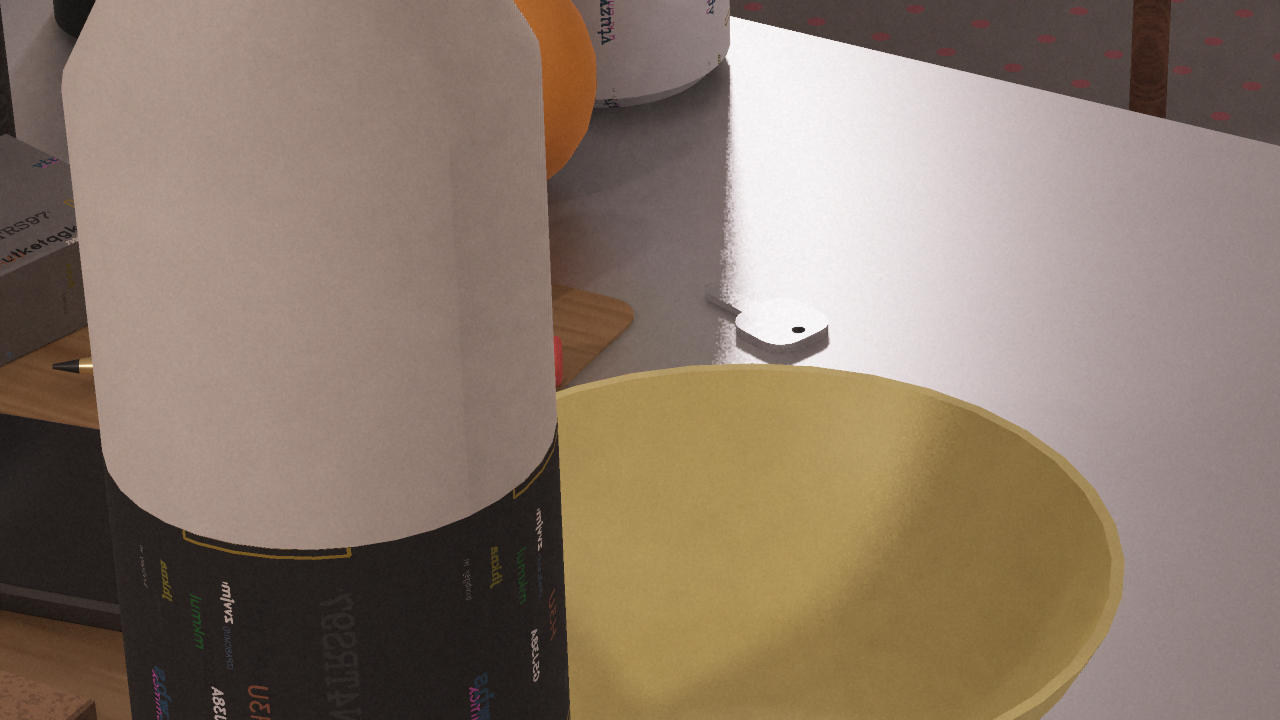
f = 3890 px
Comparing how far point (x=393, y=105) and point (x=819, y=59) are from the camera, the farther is point (x=819, y=59).
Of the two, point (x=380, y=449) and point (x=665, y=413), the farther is point (x=665, y=413).
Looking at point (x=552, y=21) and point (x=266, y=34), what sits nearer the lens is point (x=266, y=34).
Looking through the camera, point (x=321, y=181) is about 0.68m away.
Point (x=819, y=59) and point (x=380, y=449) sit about 0.55m from each other.
